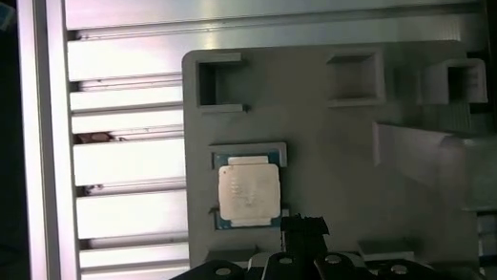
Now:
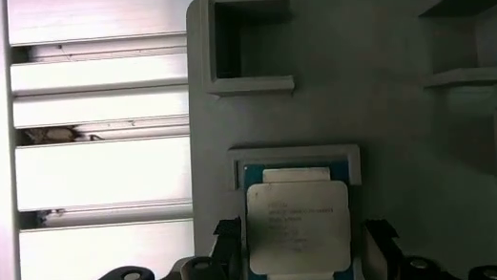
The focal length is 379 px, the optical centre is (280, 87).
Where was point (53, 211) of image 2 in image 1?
[96, 186]
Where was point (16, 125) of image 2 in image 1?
[73, 131]
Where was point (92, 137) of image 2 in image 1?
[120, 138]
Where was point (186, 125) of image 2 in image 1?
[181, 131]
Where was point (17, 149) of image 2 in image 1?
[74, 147]
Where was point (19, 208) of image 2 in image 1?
[76, 184]
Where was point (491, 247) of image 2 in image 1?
[370, 205]
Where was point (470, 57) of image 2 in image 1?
[357, 88]
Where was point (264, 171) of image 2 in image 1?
[229, 158]
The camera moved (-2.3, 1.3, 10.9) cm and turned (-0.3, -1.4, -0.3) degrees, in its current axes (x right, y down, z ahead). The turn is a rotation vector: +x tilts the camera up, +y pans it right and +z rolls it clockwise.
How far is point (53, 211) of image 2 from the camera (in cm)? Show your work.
Same point in image 1: (96, 186)
Lens distortion: small
Without the rotation = (96, 186) rotated by (0.3, 1.4, 0.3) degrees = (107, 182)
Disparity in x = 107 − 53 = 54 px
Pixels from centre = 107 − 280 = -173 px
Depth = (focal length × move right − pixels from centre × move ahead) / disparity = (379 × (-2.3) − (-173) × 10.9) / 54 = (-871.7 − (-1885.7)) / 54 = 1014 / 54 = 18.8 cm
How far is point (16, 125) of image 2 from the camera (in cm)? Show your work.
Same point in image 1: (73, 131)
Lens distortion: small
Without the rotation = (73, 131) rotated by (0.3, 1.4, 0.3) degrees = (85, 127)
Disparity in x = 85 − 16 = 69 px
Pixels from centre = 85 − 280 = -195 px
Depth = (focal length × move right − pixels from centre × move ahead) / disparity = (379 × (-2.3) − (-195) × 10.9) / 69 = (-871.7 − (-2125.5)) / 69 = 1253.8 / 69 = 18.2 cm
